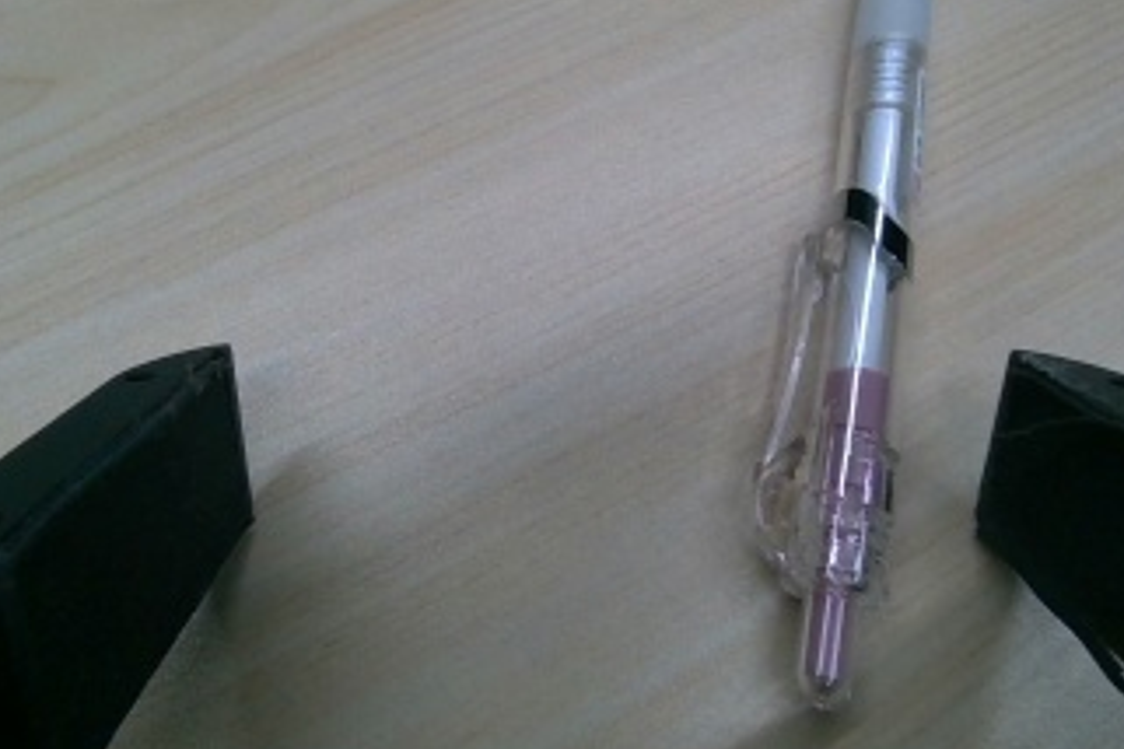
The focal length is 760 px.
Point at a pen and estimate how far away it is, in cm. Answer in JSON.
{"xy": [852, 393], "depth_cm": 10.2}
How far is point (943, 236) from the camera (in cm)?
11.7
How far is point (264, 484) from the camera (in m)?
0.10
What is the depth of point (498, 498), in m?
0.10
